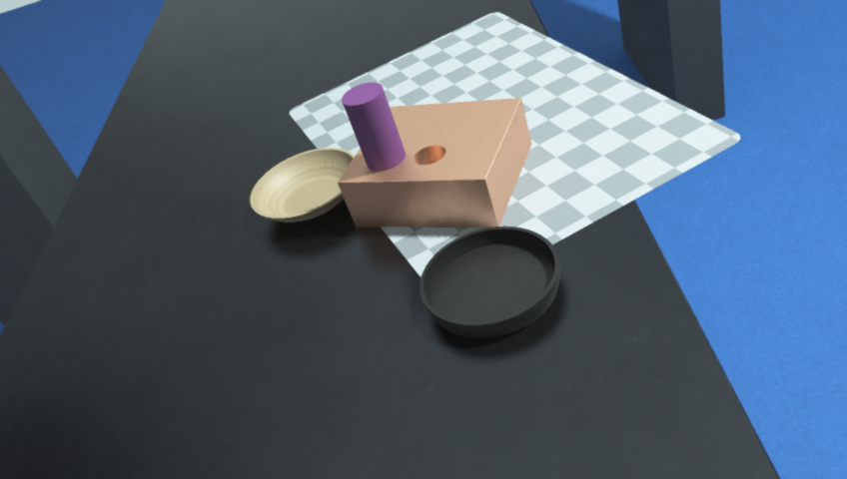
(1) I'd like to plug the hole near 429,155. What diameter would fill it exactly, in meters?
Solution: 0.030
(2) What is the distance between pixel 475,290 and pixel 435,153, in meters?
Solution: 0.156
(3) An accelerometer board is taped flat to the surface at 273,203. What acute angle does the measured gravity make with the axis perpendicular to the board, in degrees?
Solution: 36
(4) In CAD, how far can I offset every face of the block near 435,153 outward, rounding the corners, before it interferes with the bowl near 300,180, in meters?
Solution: 0.011
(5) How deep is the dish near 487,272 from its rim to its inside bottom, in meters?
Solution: 0.014
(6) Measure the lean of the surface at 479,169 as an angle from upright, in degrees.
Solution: 90
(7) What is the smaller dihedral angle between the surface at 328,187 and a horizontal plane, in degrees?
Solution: 0
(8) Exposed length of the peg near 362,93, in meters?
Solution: 0.069
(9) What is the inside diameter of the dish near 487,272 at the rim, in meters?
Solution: 0.104
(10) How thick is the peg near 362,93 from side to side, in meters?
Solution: 0.037
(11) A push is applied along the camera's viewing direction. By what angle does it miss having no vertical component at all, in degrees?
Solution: 37
